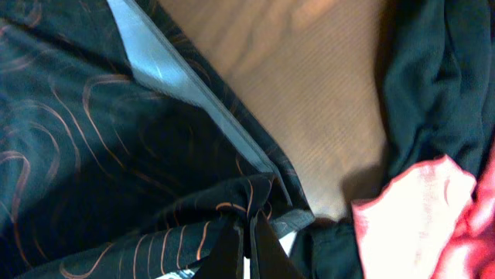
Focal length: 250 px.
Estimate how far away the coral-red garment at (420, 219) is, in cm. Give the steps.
Physical span: about 10.2 cm
Endpoints: (356, 232), (461, 212)
Span in pixels = sqrt((461 - 356)^2 + (232 - 212)^2) = 107 px
Depth = focal length * physical span / span in pixels = 250 * 10.2 / 107 = 23.8 cm
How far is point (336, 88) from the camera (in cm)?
23.5
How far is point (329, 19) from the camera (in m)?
0.227
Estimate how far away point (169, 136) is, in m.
0.213
